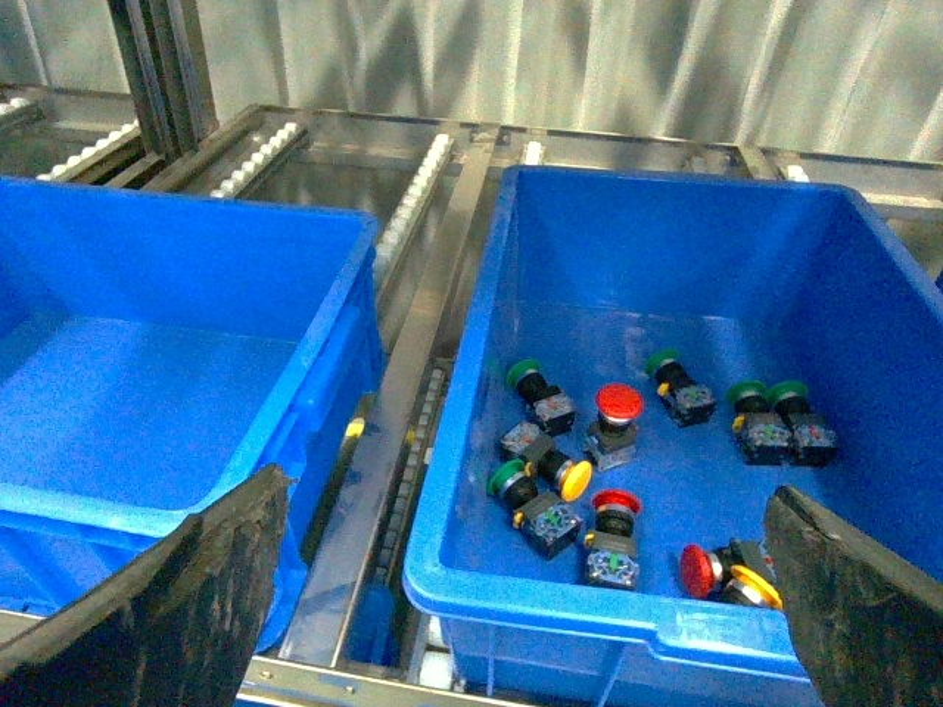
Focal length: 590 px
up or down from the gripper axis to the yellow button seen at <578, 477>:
down
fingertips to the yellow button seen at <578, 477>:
39.2 cm
